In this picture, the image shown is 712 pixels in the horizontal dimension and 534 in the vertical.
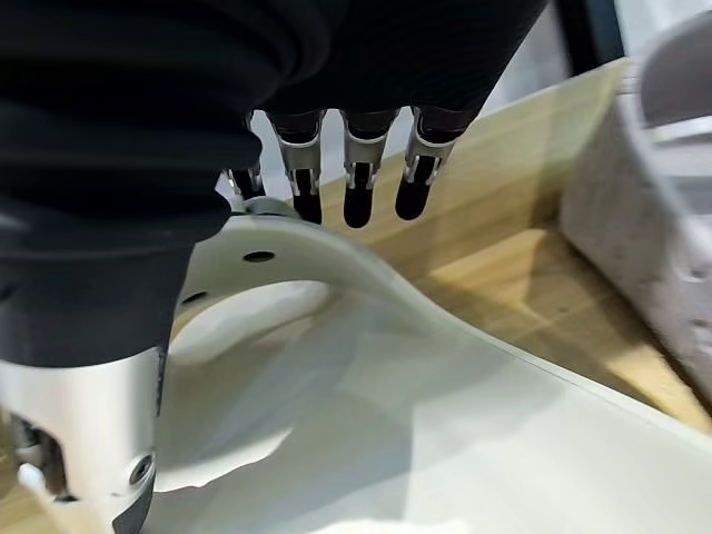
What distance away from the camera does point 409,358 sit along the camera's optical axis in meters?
0.19

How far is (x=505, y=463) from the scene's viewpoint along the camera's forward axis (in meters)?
0.15

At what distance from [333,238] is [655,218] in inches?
6.64

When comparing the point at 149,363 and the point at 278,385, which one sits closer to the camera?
the point at 149,363

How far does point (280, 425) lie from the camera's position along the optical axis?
0.594 feet

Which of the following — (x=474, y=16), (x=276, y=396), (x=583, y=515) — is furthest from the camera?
(x=276, y=396)

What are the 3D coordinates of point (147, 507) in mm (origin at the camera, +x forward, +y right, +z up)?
(89, -49, -57)

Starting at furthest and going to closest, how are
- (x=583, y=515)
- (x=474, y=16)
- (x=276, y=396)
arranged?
(x=276, y=396) → (x=583, y=515) → (x=474, y=16)

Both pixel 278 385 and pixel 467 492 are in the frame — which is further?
pixel 278 385

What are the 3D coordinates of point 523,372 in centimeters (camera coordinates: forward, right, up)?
(16.9, 8.8, -4.2)

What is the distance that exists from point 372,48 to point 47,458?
9.8 centimetres

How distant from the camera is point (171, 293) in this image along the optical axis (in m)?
0.06

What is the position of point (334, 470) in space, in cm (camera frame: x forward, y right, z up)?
(15.6, -0.2, -8.2)

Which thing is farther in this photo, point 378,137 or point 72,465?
point 378,137

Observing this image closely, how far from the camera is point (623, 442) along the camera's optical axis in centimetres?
13.9

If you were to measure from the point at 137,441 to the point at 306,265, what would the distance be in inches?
3.87

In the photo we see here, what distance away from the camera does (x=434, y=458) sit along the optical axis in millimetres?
153

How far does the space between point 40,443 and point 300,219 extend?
0.10 metres

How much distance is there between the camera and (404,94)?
78mm

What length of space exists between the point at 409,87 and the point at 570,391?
0.496ft

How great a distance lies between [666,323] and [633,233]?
57 millimetres

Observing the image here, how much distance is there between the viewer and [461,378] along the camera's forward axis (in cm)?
17.5

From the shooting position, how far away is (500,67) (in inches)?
2.97
